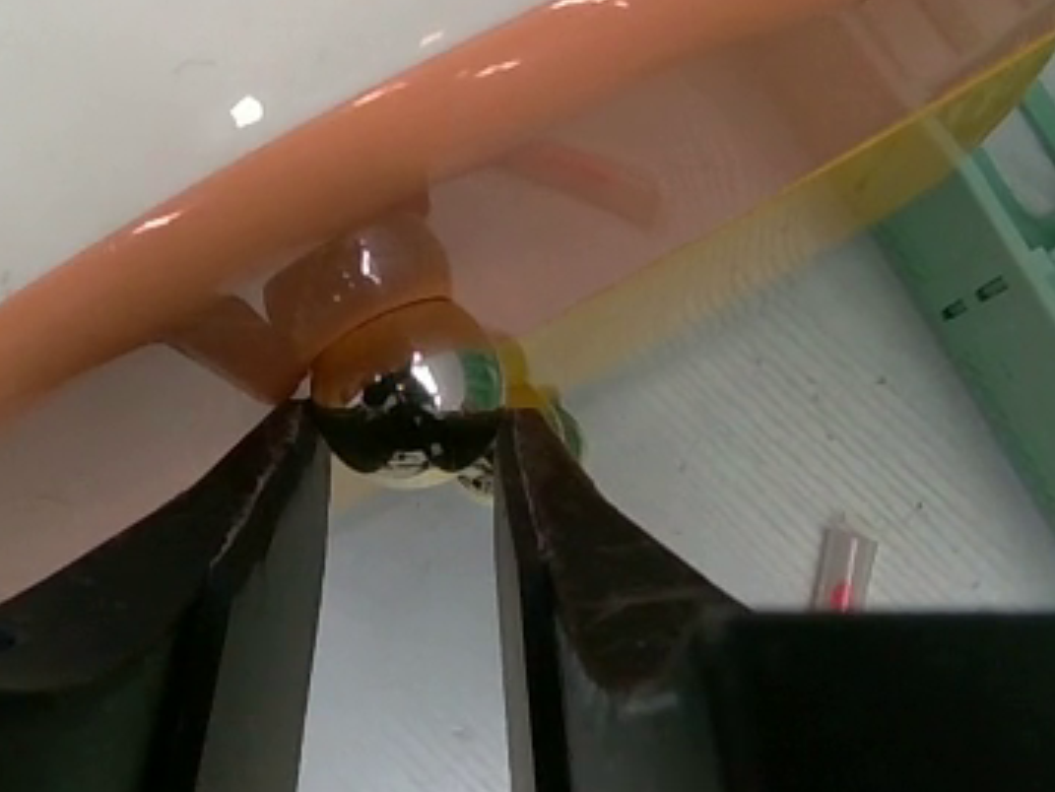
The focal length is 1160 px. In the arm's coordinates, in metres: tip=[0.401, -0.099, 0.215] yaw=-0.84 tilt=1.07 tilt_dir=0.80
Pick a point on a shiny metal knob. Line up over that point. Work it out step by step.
Shiny metal knob: at (406, 391)
Going straight down, the gripper lands at: (411, 431)
Error right in the picture ~ 0.000 m
Error up in the picture ~ 0.004 m
Picture right, in the arm's axes = (cos(yaw), sin(yaw)) = (cos(-0.84), sin(-0.84)) = (0.667, -0.745)
Picture up, in the arm's axes = (-sin(yaw), cos(yaw)) = (0.745, 0.667)
Move = error right * picture right + error up * picture up = 0.000 * (0.667, -0.745) + 0.004 * (0.745, 0.667) = (0.003, 0.003) m
New position = tip + move = (0.401, -0.099) + (0.003, 0.003) = (0.404, -0.096) m
Distance to move = sqrt(0.003**2 + 0.003**2) = 0.004 m
Lined up to begin with (within 0.02 m)? 0.004 < 0.02, so yes
